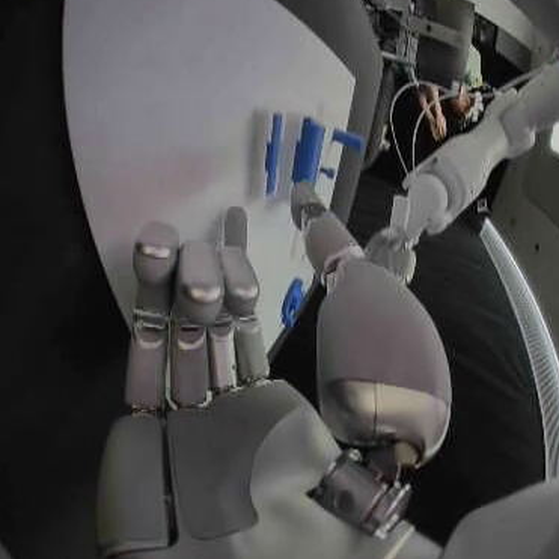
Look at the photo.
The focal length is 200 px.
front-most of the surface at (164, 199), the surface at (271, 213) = surface at (164, 199)
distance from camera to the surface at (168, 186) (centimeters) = 8.9
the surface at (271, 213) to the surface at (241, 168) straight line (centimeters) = 6.4
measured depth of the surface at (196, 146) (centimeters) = 9.3
